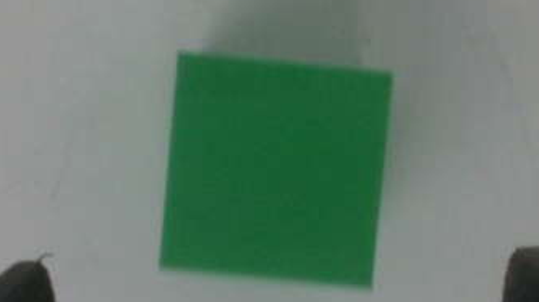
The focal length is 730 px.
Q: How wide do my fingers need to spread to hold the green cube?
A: 5.1 cm.
